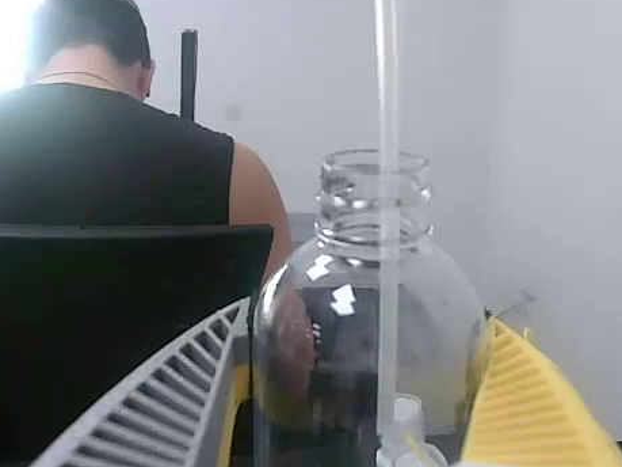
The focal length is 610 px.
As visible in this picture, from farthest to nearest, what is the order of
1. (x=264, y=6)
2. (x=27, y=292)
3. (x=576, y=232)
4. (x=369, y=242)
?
(x=264, y=6), (x=576, y=232), (x=27, y=292), (x=369, y=242)

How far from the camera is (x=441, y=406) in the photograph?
0.11m

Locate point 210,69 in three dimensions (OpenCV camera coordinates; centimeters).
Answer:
(-34.5, -56.2, 210.7)

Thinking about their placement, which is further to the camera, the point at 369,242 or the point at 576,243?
the point at 576,243

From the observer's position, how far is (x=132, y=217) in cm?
67.3

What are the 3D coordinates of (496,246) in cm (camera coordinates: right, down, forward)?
(54.4, 3.8, 179.6)

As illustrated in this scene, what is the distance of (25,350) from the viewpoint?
0.57 meters

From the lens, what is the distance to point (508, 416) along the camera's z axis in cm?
9.7

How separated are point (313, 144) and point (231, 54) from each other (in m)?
0.42

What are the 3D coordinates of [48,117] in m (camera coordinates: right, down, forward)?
(-0.276, -0.122, 0.654)

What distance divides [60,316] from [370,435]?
20.64 inches

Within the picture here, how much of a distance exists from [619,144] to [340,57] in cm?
105.7

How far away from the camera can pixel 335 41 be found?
2.07 meters

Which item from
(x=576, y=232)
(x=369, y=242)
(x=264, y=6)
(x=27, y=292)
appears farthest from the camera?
(x=264, y=6)

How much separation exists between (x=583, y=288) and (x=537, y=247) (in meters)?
0.21

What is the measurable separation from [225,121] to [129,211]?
1524mm

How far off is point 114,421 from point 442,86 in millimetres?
1950

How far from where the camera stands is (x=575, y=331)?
1452mm

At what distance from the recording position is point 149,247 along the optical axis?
0.60m

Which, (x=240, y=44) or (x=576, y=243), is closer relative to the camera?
(x=576, y=243)

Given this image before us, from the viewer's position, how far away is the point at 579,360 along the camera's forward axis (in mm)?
1437

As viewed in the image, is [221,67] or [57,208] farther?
[221,67]

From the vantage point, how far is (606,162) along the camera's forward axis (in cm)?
132.3
